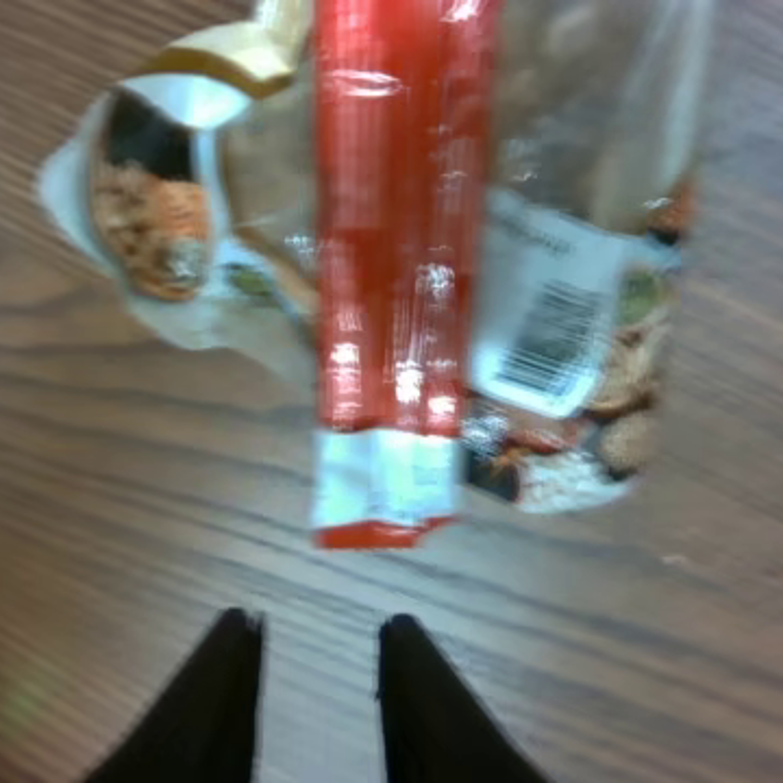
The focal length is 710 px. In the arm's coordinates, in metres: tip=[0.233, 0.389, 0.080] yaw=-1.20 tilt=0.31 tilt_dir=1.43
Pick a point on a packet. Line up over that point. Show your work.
Packet: at (557, 272)
Where the gripper would land: (396, 492)
Error right in the image ≈ 0.027 m
Error up in the image ≈ 0.044 m
Image right, in the arm's axes = (cos(yaw), sin(yaw)) = (cos(-1.20), sin(-1.20)) = (0.362, -0.932)
Image up, in the arm's axes = (-sin(yaw), cos(yaw)) = (0.932, 0.362)
Move = error right · image right + error up · image up = 0.027 · (0.362, -0.932) + 0.044 · (0.932, 0.362) = (0.051, -0.009) m
New position = tip + move = (0.233, 0.389) + (0.051, -0.009) = (0.284, 0.380) m
Distance to move = √(0.051² + (-0.009)²) = 0.052 m
Already lined up (within 0.02 m)? 0.052 ≥ 0.02, so no
